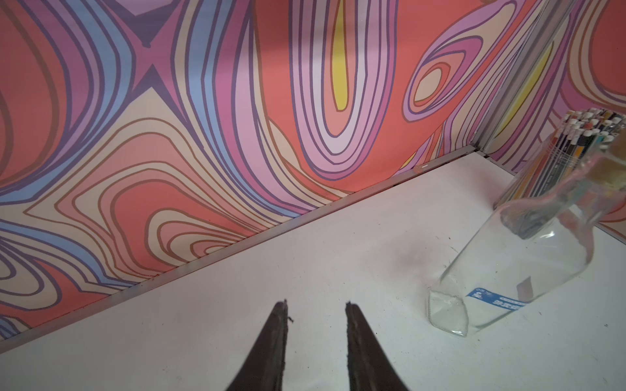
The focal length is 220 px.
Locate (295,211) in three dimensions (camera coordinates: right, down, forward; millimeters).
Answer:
(-38, 38, 447)

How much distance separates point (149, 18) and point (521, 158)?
75.9 centimetres

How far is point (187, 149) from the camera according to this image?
28.5cm

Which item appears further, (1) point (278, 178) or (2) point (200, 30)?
(1) point (278, 178)

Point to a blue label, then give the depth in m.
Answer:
[495,301], 0.216 m

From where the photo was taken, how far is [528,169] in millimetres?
370

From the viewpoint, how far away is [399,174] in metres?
0.53

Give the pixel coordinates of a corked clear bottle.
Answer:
(507, 264)

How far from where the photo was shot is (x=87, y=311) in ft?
1.08

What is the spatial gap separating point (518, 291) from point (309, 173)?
31.0cm

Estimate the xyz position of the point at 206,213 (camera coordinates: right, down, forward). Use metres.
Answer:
(-0.173, 0.032, 0.351)

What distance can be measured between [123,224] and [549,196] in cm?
46.1

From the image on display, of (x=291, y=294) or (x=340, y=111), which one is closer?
(x=291, y=294)

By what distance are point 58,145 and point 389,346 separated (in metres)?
0.43

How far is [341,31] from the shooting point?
0.949 feet

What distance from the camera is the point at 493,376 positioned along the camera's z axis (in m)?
0.27

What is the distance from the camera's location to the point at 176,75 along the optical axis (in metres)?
0.24

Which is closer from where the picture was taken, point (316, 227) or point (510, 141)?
point (316, 227)

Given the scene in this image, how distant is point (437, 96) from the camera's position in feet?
1.46
